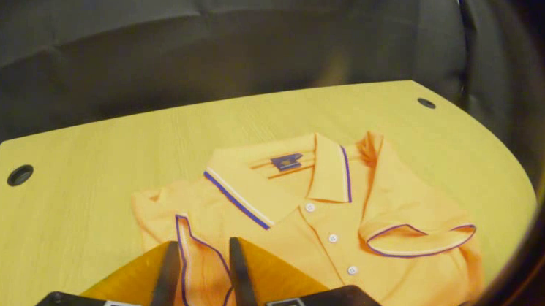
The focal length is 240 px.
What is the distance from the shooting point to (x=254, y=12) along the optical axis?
1.242ft

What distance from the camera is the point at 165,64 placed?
38.3cm

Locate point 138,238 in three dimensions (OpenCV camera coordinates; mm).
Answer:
(-123, 99, 186)

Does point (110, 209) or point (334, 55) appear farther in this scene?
point (334, 55)

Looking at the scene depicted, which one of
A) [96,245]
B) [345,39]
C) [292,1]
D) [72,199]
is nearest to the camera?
[96,245]

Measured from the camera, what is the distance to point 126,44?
32.7cm

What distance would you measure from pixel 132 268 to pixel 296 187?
19.7cm

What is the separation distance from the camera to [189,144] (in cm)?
31.6

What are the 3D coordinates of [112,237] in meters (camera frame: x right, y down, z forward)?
(-0.150, 0.102, 0.178)

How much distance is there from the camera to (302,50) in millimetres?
465

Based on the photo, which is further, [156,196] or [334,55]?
[334,55]

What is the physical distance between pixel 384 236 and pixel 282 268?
0.156 metres

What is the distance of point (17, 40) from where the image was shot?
0.636 feet

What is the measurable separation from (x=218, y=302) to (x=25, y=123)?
1.938ft

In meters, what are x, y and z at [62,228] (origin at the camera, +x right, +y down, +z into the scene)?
(-0.219, 0.104, 0.167)

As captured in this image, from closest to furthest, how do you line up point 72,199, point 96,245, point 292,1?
1. point 96,245
2. point 72,199
3. point 292,1

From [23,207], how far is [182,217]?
0.763 ft

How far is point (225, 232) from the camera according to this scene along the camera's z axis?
0.210 metres

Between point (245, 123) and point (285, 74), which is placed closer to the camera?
point (245, 123)

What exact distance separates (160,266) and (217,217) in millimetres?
118

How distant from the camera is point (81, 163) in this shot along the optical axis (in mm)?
255

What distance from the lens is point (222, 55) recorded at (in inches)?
16.28

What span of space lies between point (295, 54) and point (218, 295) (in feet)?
1.611
